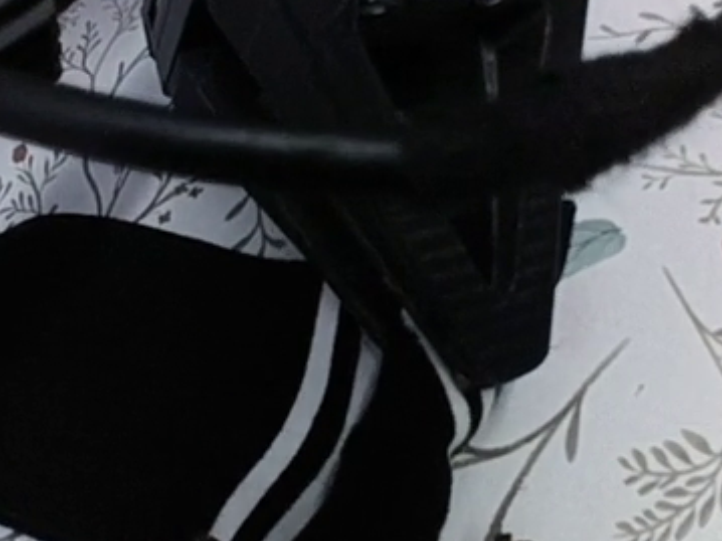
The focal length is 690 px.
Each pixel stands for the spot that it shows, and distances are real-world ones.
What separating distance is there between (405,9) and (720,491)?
3.86 inches

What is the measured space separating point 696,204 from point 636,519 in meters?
0.07

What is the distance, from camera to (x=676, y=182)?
0.473 feet

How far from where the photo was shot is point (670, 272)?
13.3 centimetres

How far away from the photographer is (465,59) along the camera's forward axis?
11.8 cm

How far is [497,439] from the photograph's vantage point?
123mm

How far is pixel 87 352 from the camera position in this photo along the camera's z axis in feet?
0.49

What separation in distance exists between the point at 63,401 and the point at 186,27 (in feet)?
0.28

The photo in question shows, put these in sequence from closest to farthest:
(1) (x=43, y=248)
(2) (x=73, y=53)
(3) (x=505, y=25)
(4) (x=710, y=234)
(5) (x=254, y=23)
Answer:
(5) (x=254, y=23), (3) (x=505, y=25), (4) (x=710, y=234), (1) (x=43, y=248), (2) (x=73, y=53)

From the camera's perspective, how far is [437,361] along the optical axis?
113 millimetres

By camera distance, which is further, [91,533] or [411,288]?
[91,533]

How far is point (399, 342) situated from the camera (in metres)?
0.12

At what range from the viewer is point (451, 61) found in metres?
0.12

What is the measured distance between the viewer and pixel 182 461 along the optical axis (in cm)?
13.0

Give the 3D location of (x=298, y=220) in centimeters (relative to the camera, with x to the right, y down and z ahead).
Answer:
(-1.1, -0.9, 11.8)

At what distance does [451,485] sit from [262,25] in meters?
0.09

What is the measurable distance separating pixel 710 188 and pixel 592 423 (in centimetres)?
6.3

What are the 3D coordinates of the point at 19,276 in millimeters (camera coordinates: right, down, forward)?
(-92, 3, 169)

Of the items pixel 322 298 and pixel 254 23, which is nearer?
pixel 254 23

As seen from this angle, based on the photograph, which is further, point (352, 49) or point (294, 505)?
point (294, 505)

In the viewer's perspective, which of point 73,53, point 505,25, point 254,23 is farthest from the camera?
point 73,53

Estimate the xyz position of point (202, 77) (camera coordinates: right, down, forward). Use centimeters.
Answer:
(-2.9, -3.5, 11.8)
